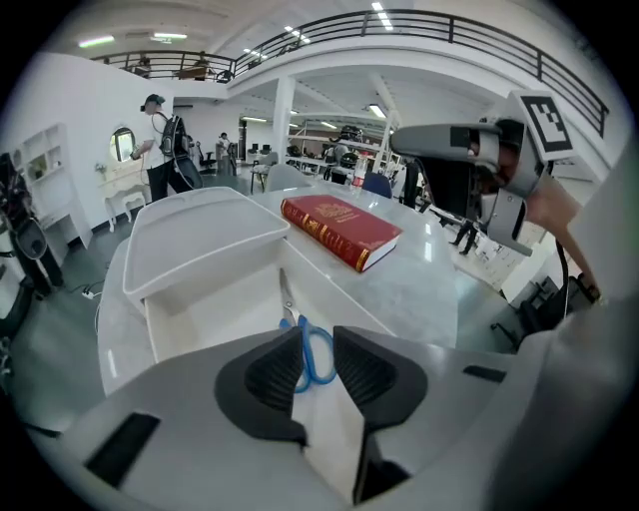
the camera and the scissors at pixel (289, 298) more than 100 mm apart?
yes
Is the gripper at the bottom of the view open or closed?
The gripper is open, with a gap between its fingers.
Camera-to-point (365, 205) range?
640 mm
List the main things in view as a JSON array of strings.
["scissors", "white box", "white lid", "red book", "table", "gripper fingers", "second gripper device with a black-and-white marker", "person wearing a cap and backpack", "mirror", "white shelf", "chairs", "balcony railing"]
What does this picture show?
A wrist or hand-held camera looks past black gripper fingers at a table with blue-handled scissors in an open white box and a thick red book beside it, in a large white room with people in the background.
